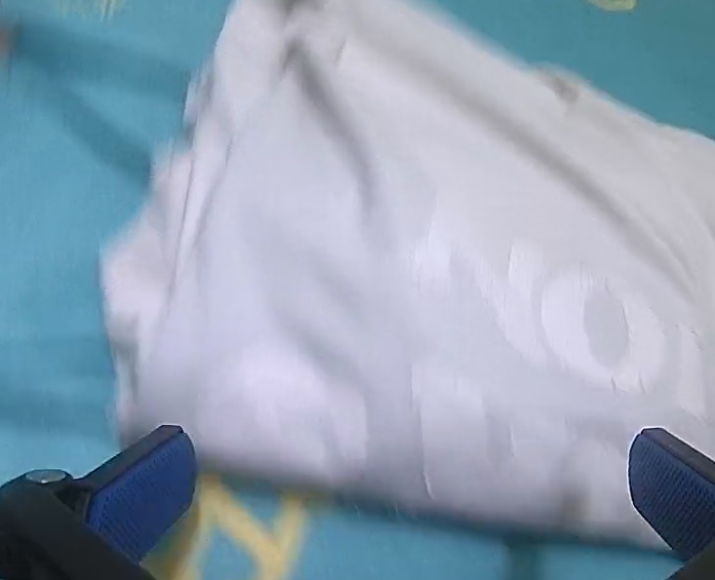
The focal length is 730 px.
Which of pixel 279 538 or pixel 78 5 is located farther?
pixel 78 5

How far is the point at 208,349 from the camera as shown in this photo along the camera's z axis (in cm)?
18.4

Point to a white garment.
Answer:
(456, 267)

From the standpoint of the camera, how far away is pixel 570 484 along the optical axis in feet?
0.63

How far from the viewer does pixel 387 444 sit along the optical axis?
18.9cm

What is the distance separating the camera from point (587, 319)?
20.9 centimetres

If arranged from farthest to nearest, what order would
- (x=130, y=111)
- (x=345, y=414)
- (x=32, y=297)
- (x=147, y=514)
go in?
(x=130, y=111) → (x=32, y=297) → (x=345, y=414) → (x=147, y=514)

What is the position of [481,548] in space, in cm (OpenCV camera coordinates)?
(3.8, 8.2, 21.9)

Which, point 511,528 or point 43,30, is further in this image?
point 43,30

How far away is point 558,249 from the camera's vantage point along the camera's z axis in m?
0.22

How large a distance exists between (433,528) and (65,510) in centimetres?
15.1

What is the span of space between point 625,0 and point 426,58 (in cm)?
30.9

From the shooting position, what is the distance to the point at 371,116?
0.717ft

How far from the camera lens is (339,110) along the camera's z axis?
8.49 inches

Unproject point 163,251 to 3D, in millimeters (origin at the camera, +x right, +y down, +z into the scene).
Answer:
(-55, -10, 203)

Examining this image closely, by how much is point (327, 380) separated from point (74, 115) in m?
0.16

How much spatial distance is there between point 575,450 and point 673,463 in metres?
0.08

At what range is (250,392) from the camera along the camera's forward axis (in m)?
0.18
